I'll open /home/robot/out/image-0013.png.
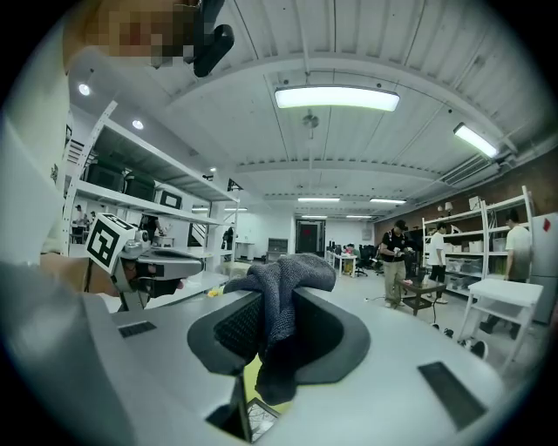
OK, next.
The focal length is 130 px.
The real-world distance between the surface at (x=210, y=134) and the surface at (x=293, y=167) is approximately 5.7 ft.
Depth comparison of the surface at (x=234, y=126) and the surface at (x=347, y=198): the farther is the surface at (x=347, y=198).
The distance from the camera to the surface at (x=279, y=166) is 9.0 ft.
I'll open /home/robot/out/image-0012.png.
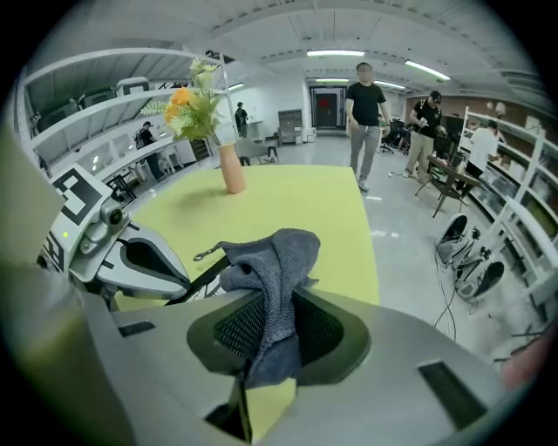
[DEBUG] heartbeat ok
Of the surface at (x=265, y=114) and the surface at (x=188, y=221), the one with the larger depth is the surface at (x=265, y=114).
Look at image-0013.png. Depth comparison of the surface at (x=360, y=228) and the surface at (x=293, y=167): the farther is the surface at (x=360, y=228).
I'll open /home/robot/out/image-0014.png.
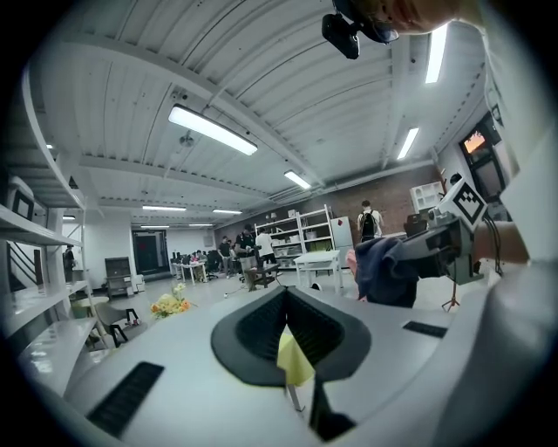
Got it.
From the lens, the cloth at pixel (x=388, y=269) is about 0.5 ft away.
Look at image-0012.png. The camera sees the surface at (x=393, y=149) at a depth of 12.4 ft.
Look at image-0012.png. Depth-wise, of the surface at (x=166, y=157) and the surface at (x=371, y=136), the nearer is the surface at (x=371, y=136).
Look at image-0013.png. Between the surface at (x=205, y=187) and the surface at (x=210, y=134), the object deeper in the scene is the surface at (x=210, y=134).
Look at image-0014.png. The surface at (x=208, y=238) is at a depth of 19.6 ft.
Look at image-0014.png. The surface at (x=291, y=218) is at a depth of 15.3 ft.
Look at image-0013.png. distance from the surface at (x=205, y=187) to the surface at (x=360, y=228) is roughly 20.2 ft
